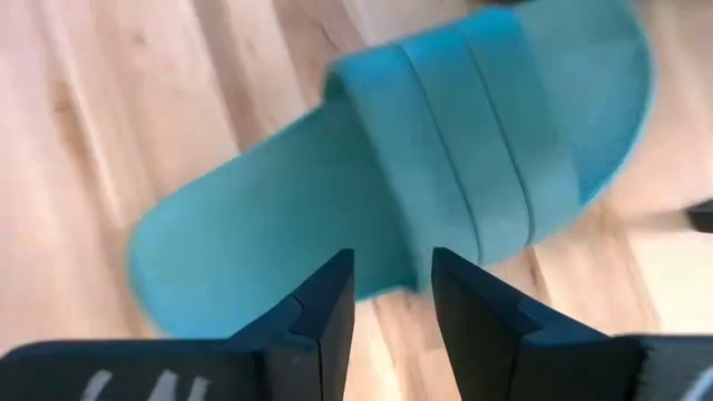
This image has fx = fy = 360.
How long would a straight line from the point at (284, 168) to the point at (367, 194) be? Report lengths in centimeters. Round it. Number only.
4
How long would a straight line from the point at (315, 252) to the point at (139, 31) be? Report lengths in centimeters. Round it. Number only.
16
How long would a straight line from the point at (630, 160) to the point at (373, 17) be? Report lengths in centimeters. Round it. Number only.
14
What distance is the point at (367, 194) from the camera at? Report lengths in centimeters. Round it. Number only.
18
Work out how far the point at (139, 31) is from the camera's viewpoint. Report lengths in centimeters. Round it. Number only.
20
Guess how far the point at (373, 17) is from the lens. Report lengths in centimeters. Round it. Number only.
19
